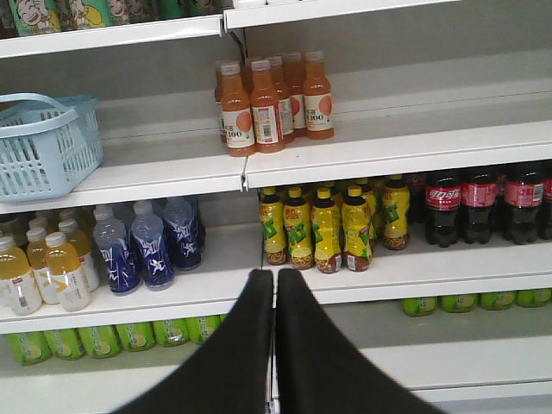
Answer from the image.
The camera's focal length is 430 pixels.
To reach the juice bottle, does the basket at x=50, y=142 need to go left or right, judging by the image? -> Right
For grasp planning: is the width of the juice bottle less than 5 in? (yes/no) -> Yes
